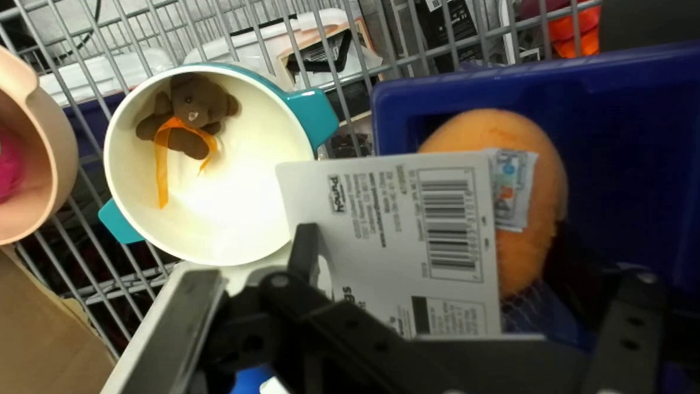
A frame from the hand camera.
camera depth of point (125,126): 26.1 centimeters
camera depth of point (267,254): 26.9 centimeters
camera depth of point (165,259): 36.2 centimeters
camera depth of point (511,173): 13.7 centimeters
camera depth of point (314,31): 66.6 centimeters
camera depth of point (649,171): 17.9 centimeters
